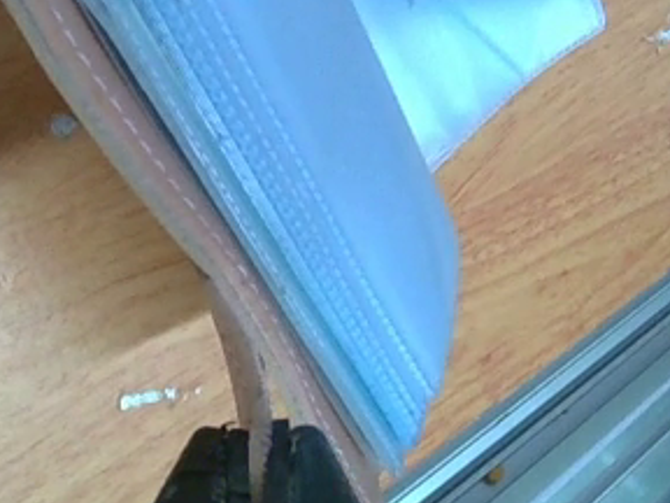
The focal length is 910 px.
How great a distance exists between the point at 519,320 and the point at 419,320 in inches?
4.32

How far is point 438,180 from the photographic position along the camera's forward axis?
0.694ft

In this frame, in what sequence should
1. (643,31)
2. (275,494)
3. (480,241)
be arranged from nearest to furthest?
(275,494) < (480,241) < (643,31)

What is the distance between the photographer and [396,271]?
13.8cm

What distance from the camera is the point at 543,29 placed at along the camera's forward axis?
0.195 m

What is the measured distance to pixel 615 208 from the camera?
0.865ft

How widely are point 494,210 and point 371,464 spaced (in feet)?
0.334

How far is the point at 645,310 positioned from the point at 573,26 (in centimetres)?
12.4

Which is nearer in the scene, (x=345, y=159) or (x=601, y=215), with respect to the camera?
(x=345, y=159)

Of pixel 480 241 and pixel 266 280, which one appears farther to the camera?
pixel 480 241

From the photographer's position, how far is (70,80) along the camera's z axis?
0.096m

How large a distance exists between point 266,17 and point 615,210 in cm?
17.5

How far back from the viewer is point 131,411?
0.170m

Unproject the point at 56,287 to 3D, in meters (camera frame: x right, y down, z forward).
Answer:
(-0.047, 0.006, 0.153)

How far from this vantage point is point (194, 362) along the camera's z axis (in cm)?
17.7

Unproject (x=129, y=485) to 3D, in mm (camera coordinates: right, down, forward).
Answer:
(-39, 44, 174)

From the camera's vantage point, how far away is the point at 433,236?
15.1cm

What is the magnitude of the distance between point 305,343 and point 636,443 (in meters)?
0.209

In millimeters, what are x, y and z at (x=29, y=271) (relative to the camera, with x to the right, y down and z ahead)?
(-51, 3, 149)

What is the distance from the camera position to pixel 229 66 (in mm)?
107

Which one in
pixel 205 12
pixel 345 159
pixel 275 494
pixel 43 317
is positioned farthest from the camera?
pixel 43 317

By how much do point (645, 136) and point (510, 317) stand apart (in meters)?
0.070

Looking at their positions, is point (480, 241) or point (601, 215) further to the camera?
point (601, 215)
